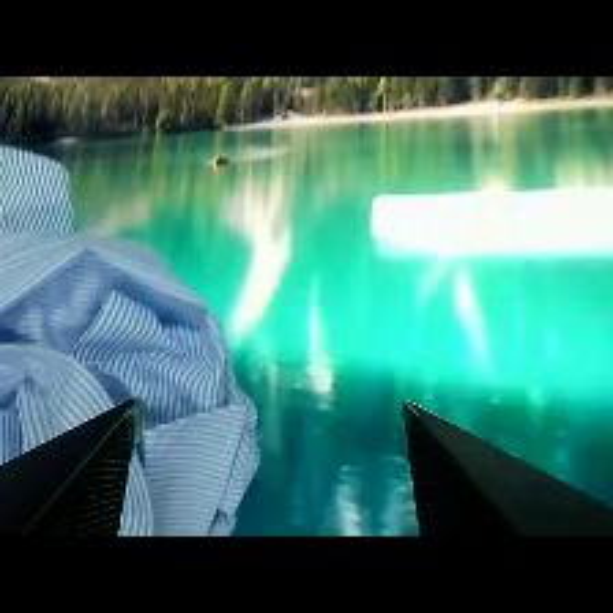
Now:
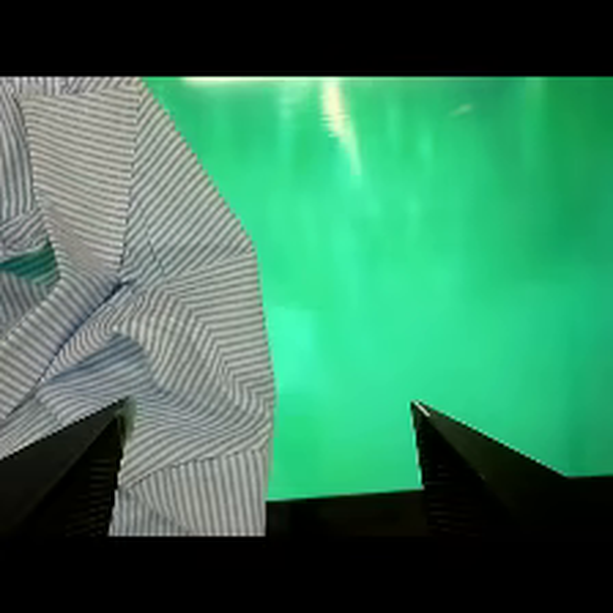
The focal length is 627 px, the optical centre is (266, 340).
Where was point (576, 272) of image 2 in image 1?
out of view
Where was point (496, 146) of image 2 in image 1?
out of view
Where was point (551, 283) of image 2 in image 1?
out of view
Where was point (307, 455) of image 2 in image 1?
out of view
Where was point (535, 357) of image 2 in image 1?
out of view
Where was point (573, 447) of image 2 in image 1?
out of view
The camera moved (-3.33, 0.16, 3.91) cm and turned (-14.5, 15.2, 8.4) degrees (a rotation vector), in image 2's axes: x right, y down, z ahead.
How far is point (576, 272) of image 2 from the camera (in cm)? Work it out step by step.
Match in image 1: out of view, so can't triangulate
Depth by eye ≈ 36.8 cm
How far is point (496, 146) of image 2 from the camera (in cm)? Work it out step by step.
Match in image 1: out of view, so can't triangulate
Depth by eye ≈ 36.4 cm
